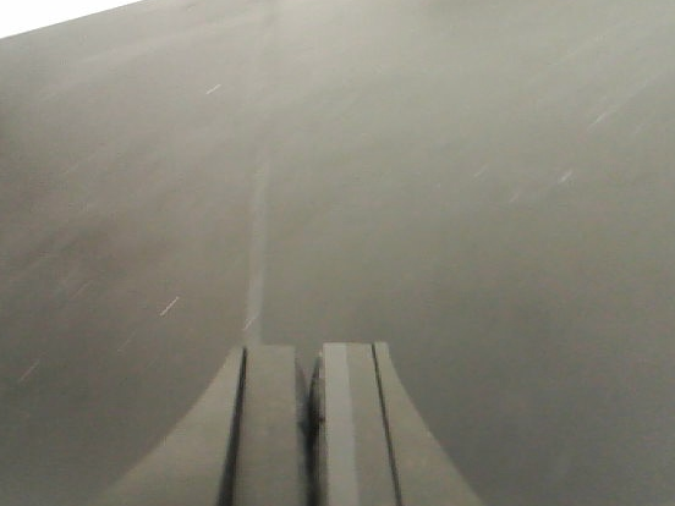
### Using depth, how far is point (301, 280) from point (325, 440) in centimeters? No need to be exact. Format: JSON
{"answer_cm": 23}

### So is point (62, 7) further from the camera than 100 cm, would you say? Format: JSON
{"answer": false}

### I'm trying to figure out how much farther back point (497, 268) is than point (325, 440). Any idea in centimeters? No need to be exact. Format: JSON
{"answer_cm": 21}

### Point (152, 253) — depth in centimeters? No need to be exact. Format: JSON
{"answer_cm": 37}

### I want to know how far point (301, 280) is from the camera. Answer in centimeters. No need to be exact. Format: JSON
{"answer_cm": 32}

### what is distance of point (344, 411) to the camera
Answer in centimeters. No need to be exact. Format: JSON
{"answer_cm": 9}

### Please tell me the depth of point (385, 193) as seen from the camera. Answer in centimeters. No need to be exact. Format: JSON
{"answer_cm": 36}

### Q: distance between point (497, 268) and point (385, 193) in centimeters? No need to be exact. Format: JSON
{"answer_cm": 9}

